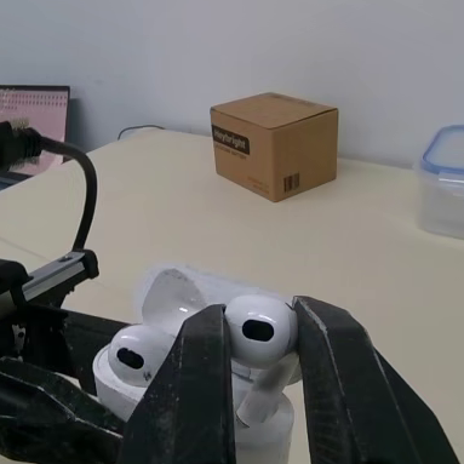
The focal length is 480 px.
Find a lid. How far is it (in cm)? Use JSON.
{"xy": [288, 113], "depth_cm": 58.2}
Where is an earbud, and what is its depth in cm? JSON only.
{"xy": [138, 351], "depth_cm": 11.0}
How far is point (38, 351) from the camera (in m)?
0.170
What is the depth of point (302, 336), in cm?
9.0
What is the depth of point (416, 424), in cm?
6.3
